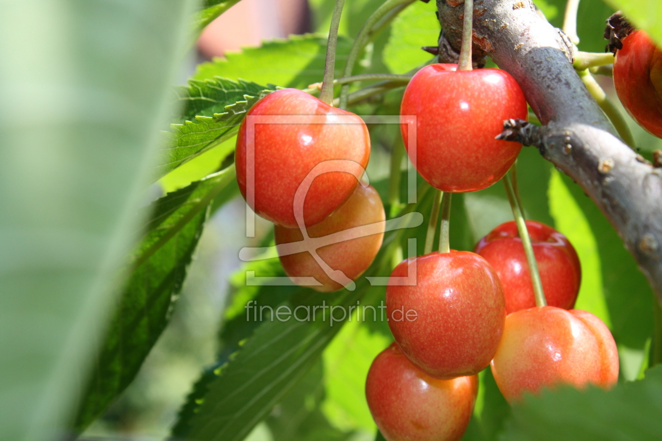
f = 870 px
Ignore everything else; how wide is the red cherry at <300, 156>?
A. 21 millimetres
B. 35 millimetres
A.
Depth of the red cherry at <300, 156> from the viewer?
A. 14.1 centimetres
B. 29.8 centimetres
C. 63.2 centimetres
A.
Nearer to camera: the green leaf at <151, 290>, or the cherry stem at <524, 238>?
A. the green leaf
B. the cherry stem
B.
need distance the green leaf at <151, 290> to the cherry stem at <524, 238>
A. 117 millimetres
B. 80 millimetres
B.
